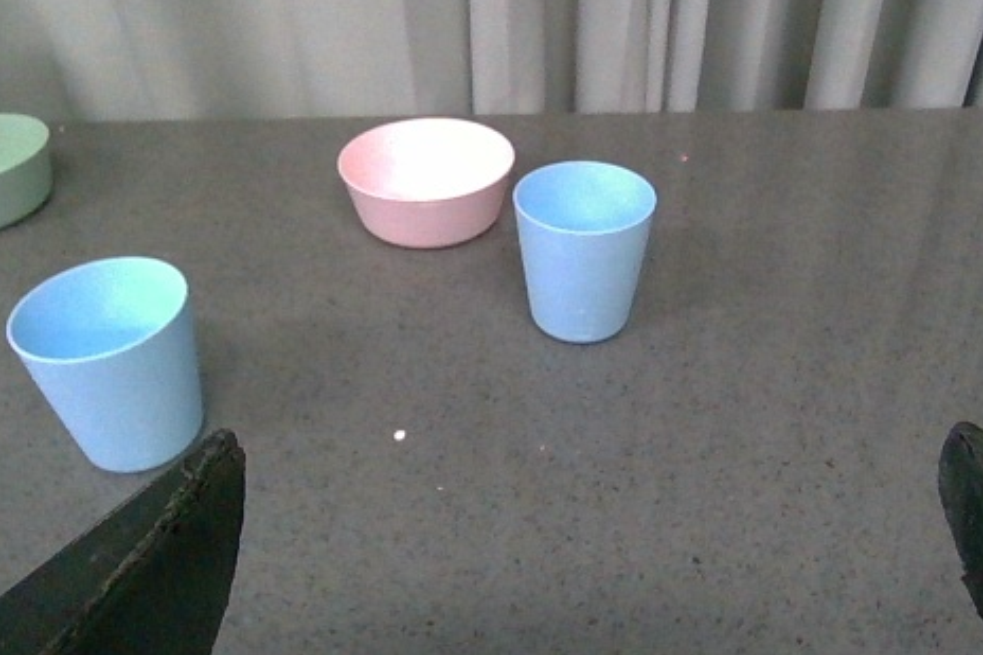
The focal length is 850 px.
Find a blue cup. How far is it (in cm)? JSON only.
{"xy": [583, 213], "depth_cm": 49.2}
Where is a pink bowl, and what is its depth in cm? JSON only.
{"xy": [426, 181], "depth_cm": 62.4}
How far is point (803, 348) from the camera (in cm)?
46.8
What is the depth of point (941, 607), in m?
0.334
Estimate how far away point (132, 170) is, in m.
0.651
